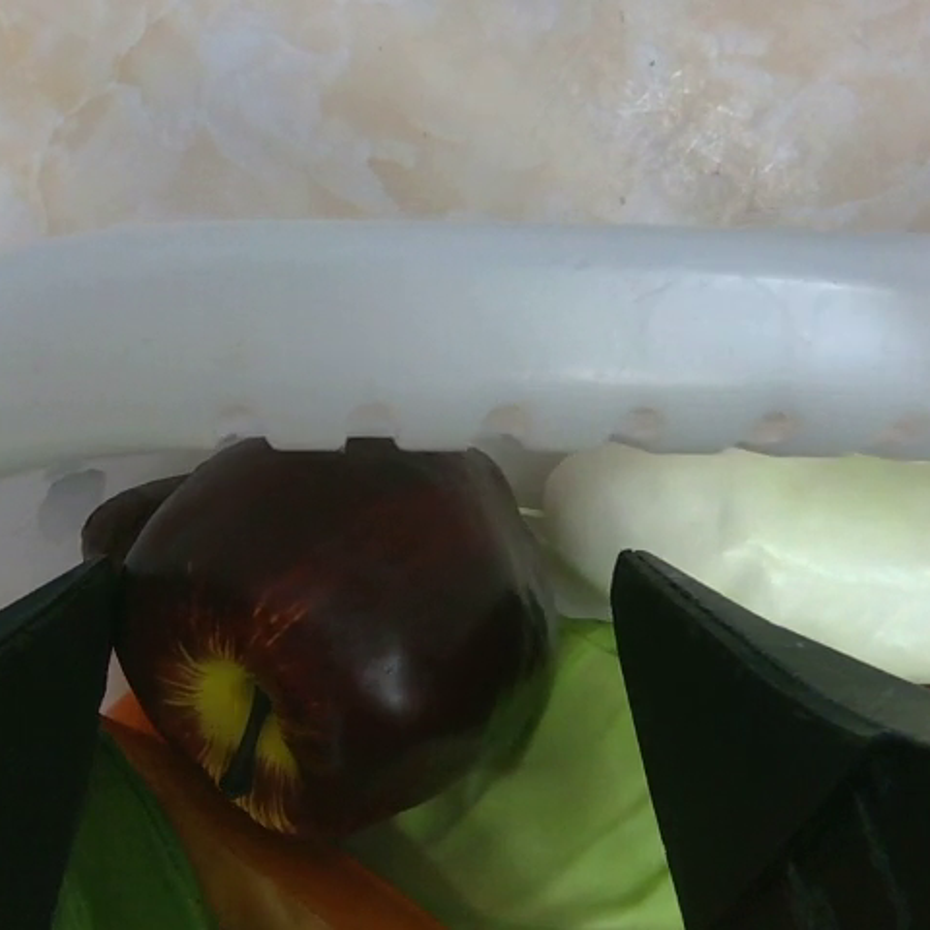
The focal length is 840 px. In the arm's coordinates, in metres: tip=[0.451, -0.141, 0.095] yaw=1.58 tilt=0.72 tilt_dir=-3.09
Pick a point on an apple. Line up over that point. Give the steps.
Apple: pixel (338, 620)
Spot straight below the gripper: (372, 573)
Error right in the picture ~ -0.004 m
Error up in the picture ~ 0.001 m
Picture right, in the arm's axes = (cos(yaw), sin(yaw)) = (cos(1.58), sin(1.58)) = (-0.009, 1.000)
Picture up, in the arm's axes = (-sin(yaw), cos(yaw)) = (-1.000, -0.009)
Move = error right * picture right + error up * picture up = -0.004 * (-0.009, 1.000) + 0.001 * (-1.000, -0.009) = (-0.001, -0.004) m
New position = tip + move = (0.451, -0.141) + (-0.001, -0.004) = (0.450, -0.145) m
Distance to move = sqrt((-0.001)**2 + (-0.004)**2) = 0.004 m
Lined up before the move (within 0.02 m)? 0.004 < 0.02, so yes
